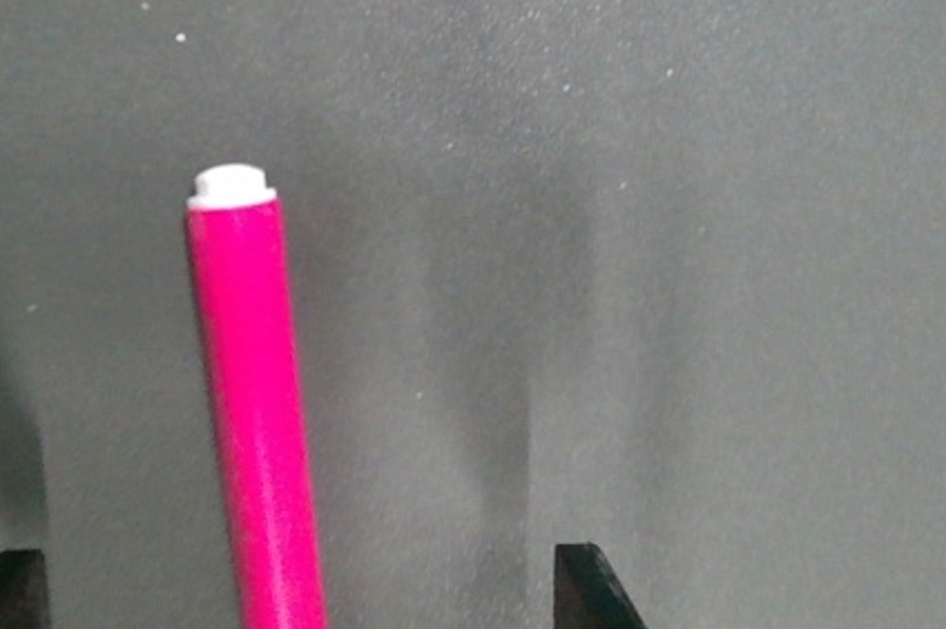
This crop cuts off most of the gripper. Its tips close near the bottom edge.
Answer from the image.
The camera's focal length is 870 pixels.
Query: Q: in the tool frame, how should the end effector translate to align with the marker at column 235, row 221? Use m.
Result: 0.011 m to the left, 0.073 m up
